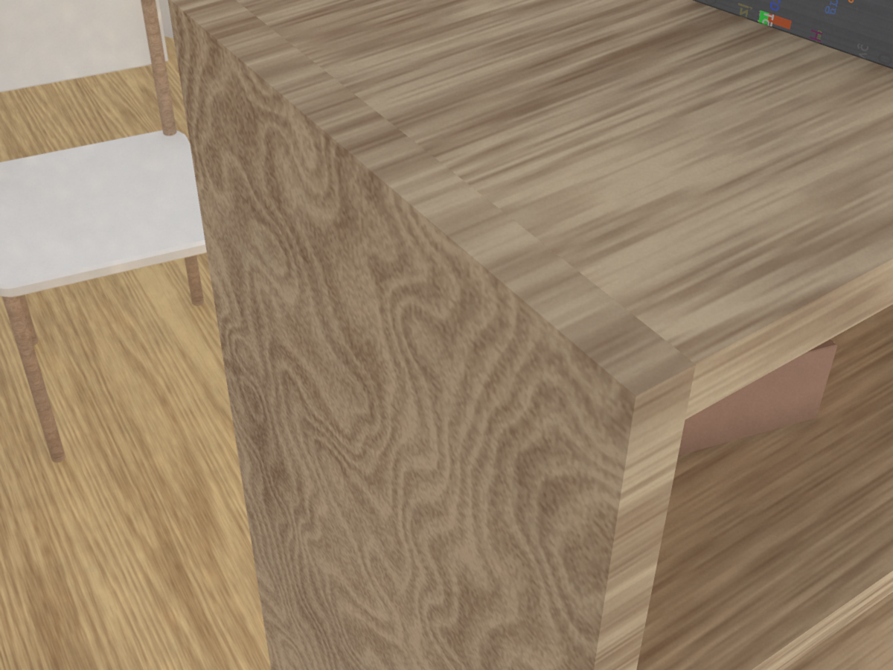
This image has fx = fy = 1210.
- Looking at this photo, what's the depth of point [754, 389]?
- Looks like 390 mm.
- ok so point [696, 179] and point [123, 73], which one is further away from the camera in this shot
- The farther one is point [123, 73].
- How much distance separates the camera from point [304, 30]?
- Its depth is about 319 mm.
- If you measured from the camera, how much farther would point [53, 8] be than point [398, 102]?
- By about 1982 mm.
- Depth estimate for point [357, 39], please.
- That's 316 mm.
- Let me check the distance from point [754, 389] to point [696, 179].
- Close to 140 mm.
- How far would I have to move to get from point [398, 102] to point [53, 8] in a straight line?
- That's roughly 2183 mm.
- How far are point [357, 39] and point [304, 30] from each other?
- That's roughly 15 mm.
